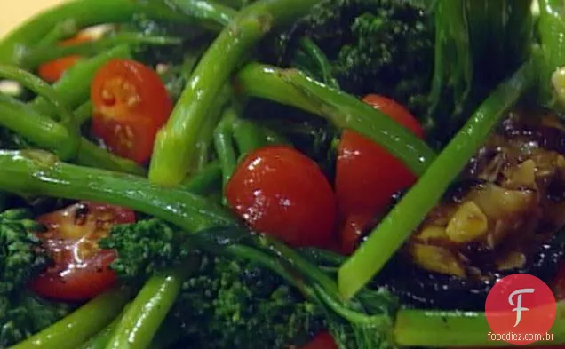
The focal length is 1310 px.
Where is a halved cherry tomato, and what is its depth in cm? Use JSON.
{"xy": [370, 173], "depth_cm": 30.6}
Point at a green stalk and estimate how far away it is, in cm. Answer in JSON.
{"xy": [430, 186], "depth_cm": 28.4}
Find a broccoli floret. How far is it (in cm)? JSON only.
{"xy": [144, 249], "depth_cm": 29.2}
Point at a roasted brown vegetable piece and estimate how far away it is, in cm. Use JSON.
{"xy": [491, 218], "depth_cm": 28.7}
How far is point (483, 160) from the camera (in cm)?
29.7
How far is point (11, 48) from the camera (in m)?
0.373
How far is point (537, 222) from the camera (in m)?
0.290
